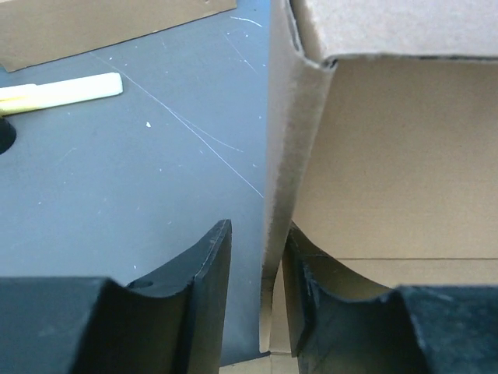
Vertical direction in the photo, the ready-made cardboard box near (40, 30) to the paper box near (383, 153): down.
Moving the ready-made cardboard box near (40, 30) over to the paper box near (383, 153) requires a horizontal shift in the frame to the right.
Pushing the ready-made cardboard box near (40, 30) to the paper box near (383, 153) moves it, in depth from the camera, closer
